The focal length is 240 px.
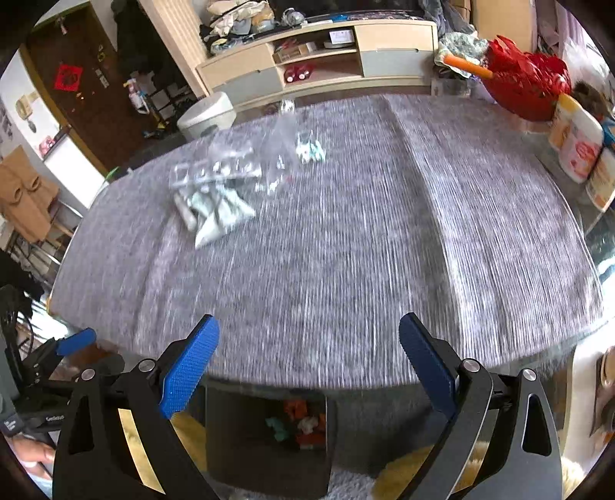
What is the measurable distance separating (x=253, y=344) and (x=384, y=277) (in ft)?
0.370

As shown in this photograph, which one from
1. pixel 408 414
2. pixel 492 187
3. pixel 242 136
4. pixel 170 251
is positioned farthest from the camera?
pixel 408 414

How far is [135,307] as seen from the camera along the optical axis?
224 mm

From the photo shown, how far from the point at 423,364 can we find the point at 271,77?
1577mm

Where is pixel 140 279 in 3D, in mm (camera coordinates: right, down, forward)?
(-211, 32, 245)

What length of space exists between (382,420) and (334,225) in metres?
0.448

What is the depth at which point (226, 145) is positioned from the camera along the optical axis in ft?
1.147

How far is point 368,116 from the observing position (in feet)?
0.967

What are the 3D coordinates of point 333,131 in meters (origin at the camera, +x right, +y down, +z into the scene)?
(0.035, -0.165, 0.291)

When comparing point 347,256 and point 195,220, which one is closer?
point 347,256

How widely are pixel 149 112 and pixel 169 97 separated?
0.266 m

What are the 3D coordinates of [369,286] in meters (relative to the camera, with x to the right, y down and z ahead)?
(0.046, 0.025, 0.173)

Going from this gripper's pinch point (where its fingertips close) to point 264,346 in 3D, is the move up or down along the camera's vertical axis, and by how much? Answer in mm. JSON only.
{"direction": "down", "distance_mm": 35}

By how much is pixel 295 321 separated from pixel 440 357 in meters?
0.119

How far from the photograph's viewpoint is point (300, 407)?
0.432m

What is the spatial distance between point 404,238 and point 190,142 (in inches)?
17.82

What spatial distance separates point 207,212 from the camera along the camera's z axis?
0.822 feet

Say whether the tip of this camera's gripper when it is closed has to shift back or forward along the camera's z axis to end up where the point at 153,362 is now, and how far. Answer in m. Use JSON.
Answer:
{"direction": "back", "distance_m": 0.062}

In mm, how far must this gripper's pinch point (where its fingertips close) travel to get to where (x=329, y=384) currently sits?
56

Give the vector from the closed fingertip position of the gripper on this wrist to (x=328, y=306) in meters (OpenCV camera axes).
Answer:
(0.015, 0.003, 0.044)

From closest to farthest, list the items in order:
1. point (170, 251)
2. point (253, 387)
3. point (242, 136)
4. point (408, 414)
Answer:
point (253, 387), point (170, 251), point (242, 136), point (408, 414)

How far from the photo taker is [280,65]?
112.9cm

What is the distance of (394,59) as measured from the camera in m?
0.955

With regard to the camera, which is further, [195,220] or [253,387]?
[195,220]

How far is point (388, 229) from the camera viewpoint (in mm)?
194

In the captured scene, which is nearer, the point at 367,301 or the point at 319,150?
the point at 367,301

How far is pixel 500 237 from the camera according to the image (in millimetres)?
159
